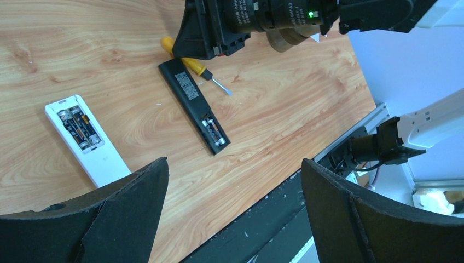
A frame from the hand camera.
Which sideways direction, left or right, would not bring the gripper nearer to the white remote as the camera sees it?
(1) left (2) right
-> 2
Going by the picture, should the white remote be shifted right or left to make it more off-centre?
(1) left (2) right
-> 1
